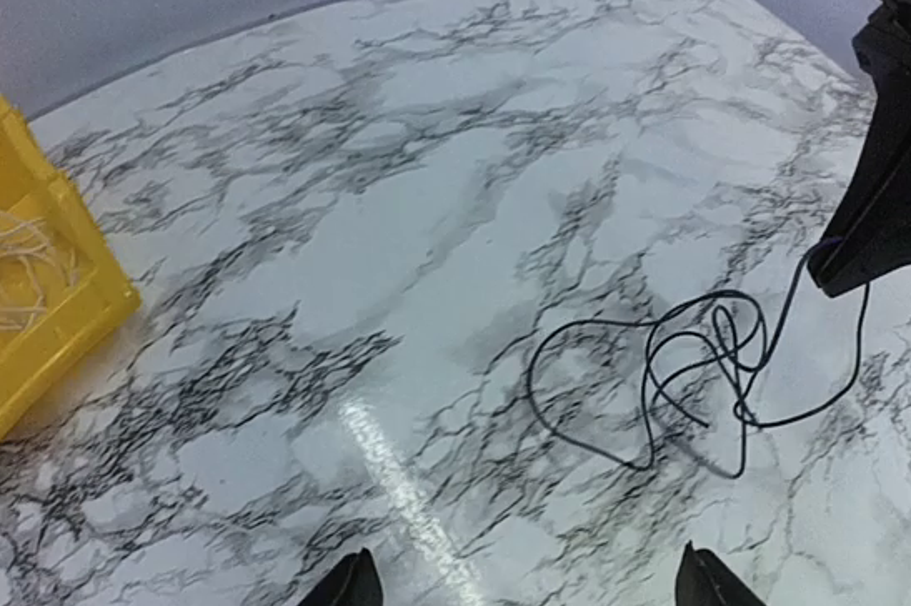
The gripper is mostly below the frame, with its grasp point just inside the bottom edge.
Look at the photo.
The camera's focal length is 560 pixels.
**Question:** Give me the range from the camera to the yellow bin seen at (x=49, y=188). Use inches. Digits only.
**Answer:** 7.8

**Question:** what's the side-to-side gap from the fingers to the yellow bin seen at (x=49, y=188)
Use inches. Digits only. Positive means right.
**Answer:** -8.9

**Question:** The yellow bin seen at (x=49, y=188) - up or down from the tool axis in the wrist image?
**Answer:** up

